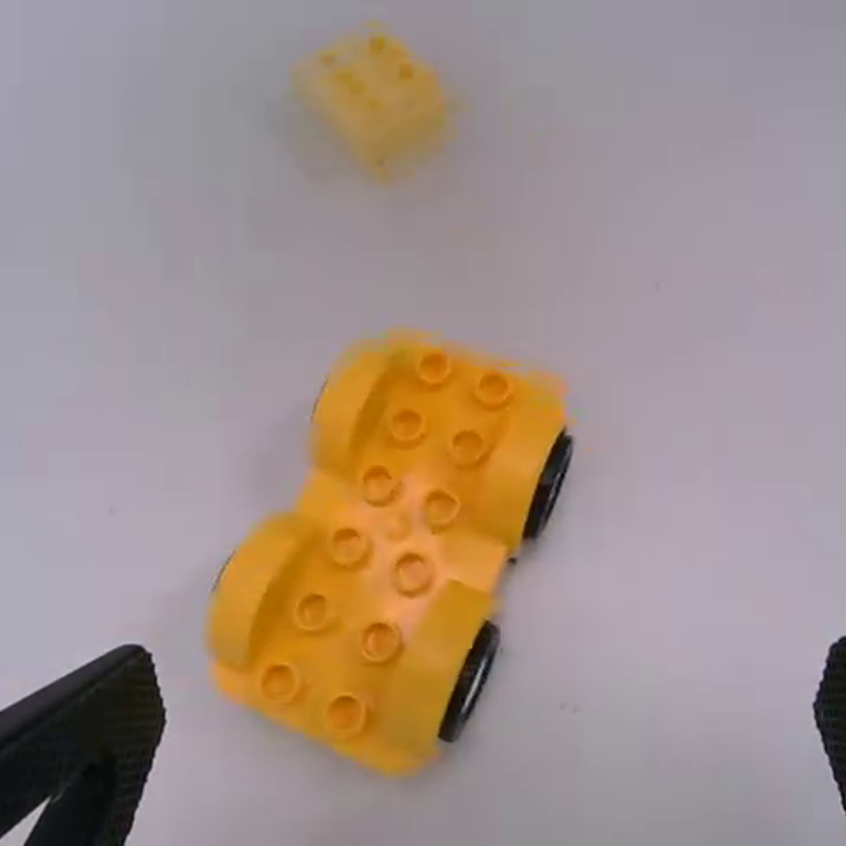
Input: Hey, is the pale block within 41 cm of your fingertips right now? Reply YES or NO.
Output: YES.
Input: tool tip to the studs, distance please
Output: 6.3 cm.
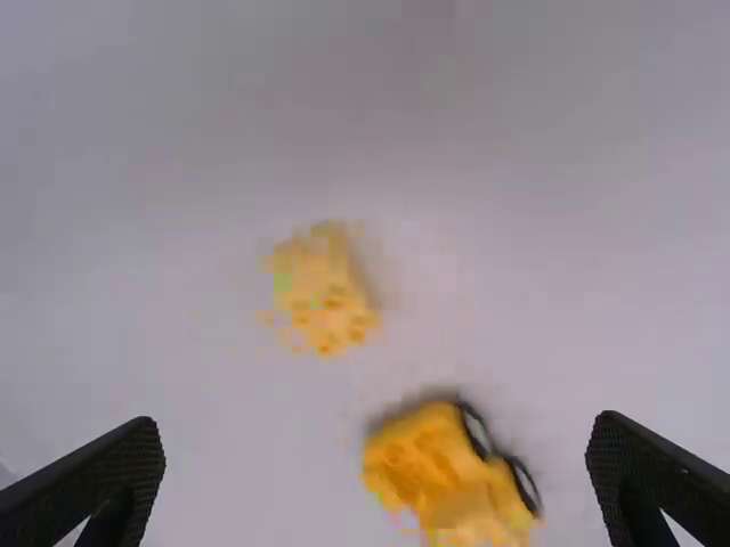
Input: Hey, is the block at (325, 291) within 13 cm of your fingertips right now? Reply YES or NO.
Output: YES.
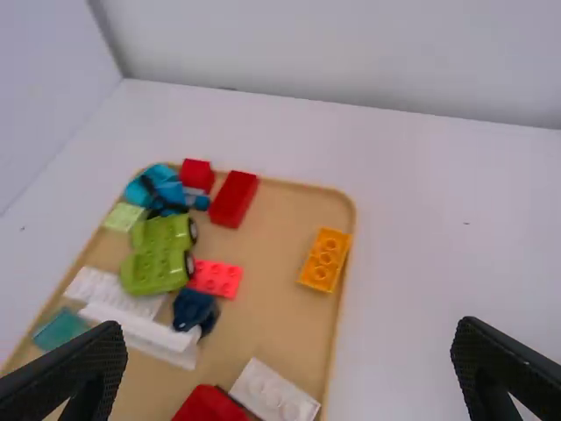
Input: Hey, is the white studded brick at (273, 393) within 33 cm of your fingertips right now? Reply YES or NO.
Output: YES.
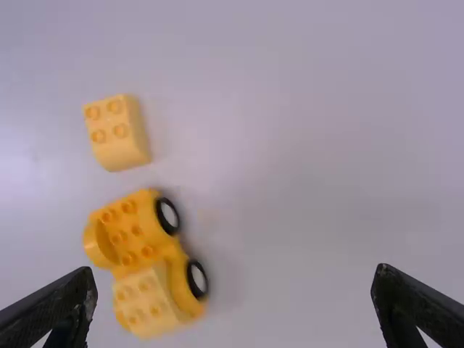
Input: Hey, is the yellow plastic toy car at (138, 232) within 6 cm of your fingertips right now? Reply YES or NO.
Output: NO.
